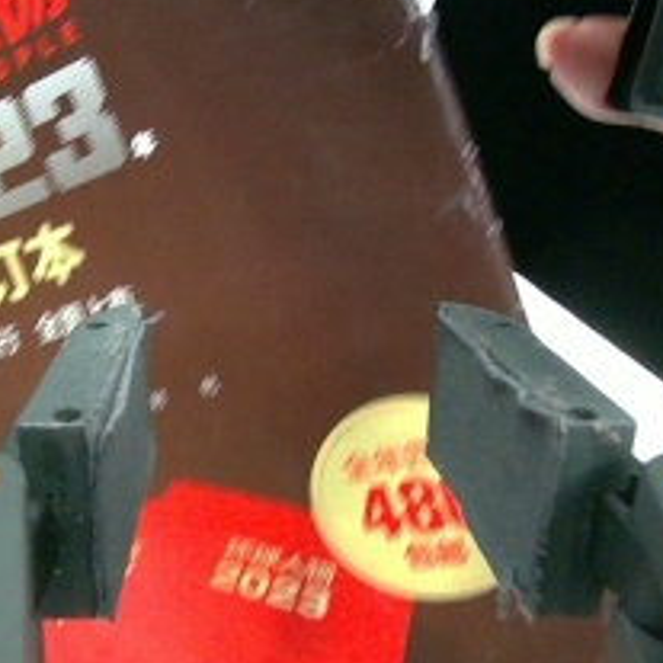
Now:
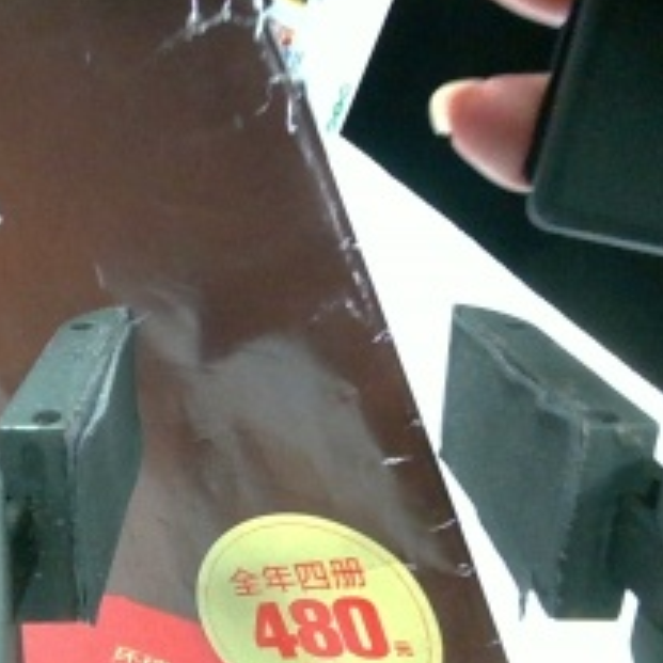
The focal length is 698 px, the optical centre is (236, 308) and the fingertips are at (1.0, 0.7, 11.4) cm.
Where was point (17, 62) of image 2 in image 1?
[186, 9]
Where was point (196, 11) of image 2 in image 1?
out of view
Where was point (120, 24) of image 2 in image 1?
out of view
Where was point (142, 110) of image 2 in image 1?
[294, 47]
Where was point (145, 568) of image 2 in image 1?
[263, 462]
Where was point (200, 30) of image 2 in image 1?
out of view
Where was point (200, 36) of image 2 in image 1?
out of view
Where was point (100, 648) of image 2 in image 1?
[216, 540]
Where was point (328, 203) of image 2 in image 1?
[452, 116]
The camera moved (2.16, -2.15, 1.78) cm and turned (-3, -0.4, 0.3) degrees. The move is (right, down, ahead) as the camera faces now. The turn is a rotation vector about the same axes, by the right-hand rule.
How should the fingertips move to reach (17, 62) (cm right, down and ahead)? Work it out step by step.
Same point in image 1: (186, 9)
Lens distortion: small
With the camera's turn undone = (186, 9) rotated by (3, 0.4, -0.3) degrees = (188, -35)
Parallax in x = 188 - 17 = 171 px
Pixels from centre = 188 - 236 = -48 px
Depth = (focal length * move right - pixels from centre * move ahead) / parallax = (698 * 2.16 - (-48) * 1.78) / 171 = (1507.68 - (-85.44)) / 171 = 1593.12 / 171 = 9.3 cm
Right of the camera = (x - centre x) * depth / focal length = (17 - 236) * 9.3 / 698 = -2.9 cm
Down from the camera = (y - centre y) * depth / focal length = (62 - 308) * 9.3 / 698 = -3.3 cm
Offset = (right, down, depth) - fingertips = (-2.9, -3.3, 9.3) - (1.0, 0.7, 11.4) = (-3.9, -4.0, -2.1) cm
Is that point where the fingertips would close? no
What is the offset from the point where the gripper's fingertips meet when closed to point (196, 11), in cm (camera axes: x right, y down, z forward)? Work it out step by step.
Same point in image 1: out of view, so can't triangulate
Depth by eye: about 8.7 cm
Right of the camera = (x - centre x) * depth / focal length = (196 - 236) * 8.7 / 698 = -0.5 cm
Down from the camera = (y - centre y) * depth / focal length = (11 - 308) * 8.7 / 698 = -3.7 cm
Offset = (right, down, depth) - fingertips = (-0.5, -3.7, 8.7) - (1.0, 0.7, 11.4) = (-1.5, -4.4, -2.7) cm
Is that point where the fingertips would close? no
